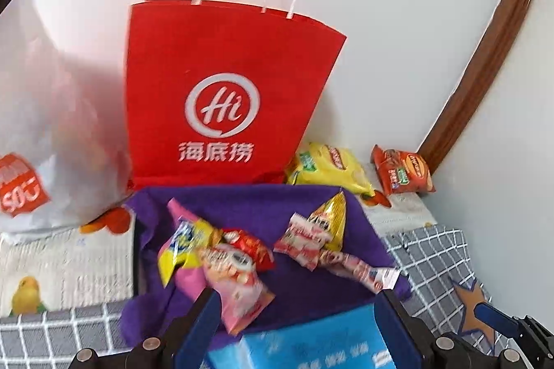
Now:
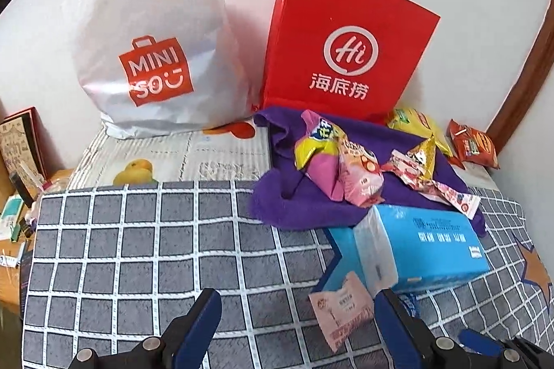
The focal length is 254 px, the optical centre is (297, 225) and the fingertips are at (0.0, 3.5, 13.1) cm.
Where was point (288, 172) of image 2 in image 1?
[157, 288]
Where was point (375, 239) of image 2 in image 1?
out of view
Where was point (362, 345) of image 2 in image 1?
out of view
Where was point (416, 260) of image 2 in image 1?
out of view
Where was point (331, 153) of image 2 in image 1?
[195, 266]
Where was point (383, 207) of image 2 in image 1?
[254, 339]
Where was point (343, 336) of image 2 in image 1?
out of view
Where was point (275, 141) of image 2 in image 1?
[143, 244]
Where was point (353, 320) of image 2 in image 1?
out of view
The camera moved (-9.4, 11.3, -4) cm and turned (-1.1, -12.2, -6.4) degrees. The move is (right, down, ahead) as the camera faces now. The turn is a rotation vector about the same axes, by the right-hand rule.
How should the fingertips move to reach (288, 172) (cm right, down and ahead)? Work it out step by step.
In image 1: (157, 288)
Lens distortion: large, but it has little effect on this depth
With the camera's turn undone = (157, 288) rotated by (1.1, 12.2, 6.4) degrees = (216, 266)
Disparity in y = 266 - 172 = 94 px
Pixels from centre = 266 - 225 = 41 px
Depth = (focal length · move down - pixels from centre · move ahead) / disparity = (254 · 11.3 - 41 · (-4)) / 94 = (2870.2 - (-164)) / 94 = 3034.2 / 94 = 32.3 cm
Right of the camera ≈ -1.1 cm
Down from the camera ≈ -6.9 cm
Offset = (right, down, depth) - fingertips = (-1.1, -6.9, 32.3) - (0.0, 3.5, 13.1) = (-1.1, -10.4, 19.2) cm
Is that point where the fingertips would close? no
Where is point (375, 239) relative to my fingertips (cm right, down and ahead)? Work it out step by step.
In image 1: out of view, so can't triangulate
Depth by eye ≈ 24.9 cm
Right of the camera ≈ 7.9 cm
Down from the camera ≈ 1.4 cm
Offset = (right, down, depth) - fingertips = (7.9, 1.4, 24.9) - (0.0, 3.5, 13.1) = (7.9, -2.1, 11.8) cm
Is that point where the fingertips would close? no
